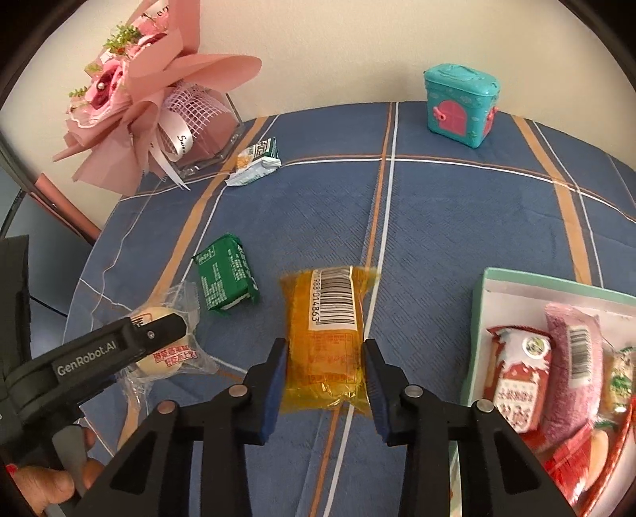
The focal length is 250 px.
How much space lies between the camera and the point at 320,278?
0.14 m

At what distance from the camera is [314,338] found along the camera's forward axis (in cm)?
11.8

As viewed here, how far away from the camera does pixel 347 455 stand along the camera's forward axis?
133 millimetres

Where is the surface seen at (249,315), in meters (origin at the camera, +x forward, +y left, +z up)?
(0.198, 0.061, -0.030)

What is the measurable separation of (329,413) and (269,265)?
0.13 metres

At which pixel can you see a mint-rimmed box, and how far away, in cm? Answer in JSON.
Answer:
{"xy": [516, 278], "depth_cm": 12.6}

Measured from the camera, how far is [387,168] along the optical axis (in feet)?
0.74

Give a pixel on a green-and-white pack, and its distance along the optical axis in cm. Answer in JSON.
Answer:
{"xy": [254, 163], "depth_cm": 24.9}

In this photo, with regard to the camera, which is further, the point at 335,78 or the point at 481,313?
the point at 335,78

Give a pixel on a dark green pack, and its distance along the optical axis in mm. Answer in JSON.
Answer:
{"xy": [226, 275], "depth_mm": 191}

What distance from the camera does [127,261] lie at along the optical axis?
297 millimetres

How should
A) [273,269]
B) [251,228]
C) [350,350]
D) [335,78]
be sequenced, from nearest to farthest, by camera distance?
[350,350] → [273,269] → [251,228] → [335,78]

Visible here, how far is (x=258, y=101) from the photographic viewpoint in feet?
1.10

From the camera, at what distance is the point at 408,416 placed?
0.07 metres

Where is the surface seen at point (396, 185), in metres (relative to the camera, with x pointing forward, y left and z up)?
(0.213, -0.070, 0.090)

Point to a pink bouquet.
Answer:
[151, 92]

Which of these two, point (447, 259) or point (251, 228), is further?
point (251, 228)

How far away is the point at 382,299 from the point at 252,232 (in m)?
0.14

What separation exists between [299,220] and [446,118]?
20.8 centimetres

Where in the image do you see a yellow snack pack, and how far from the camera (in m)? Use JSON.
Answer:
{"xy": [326, 338], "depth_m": 0.118}

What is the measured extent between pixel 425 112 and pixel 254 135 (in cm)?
27.0

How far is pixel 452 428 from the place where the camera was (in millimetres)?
62

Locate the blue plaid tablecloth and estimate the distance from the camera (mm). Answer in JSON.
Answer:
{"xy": [457, 223], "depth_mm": 181}
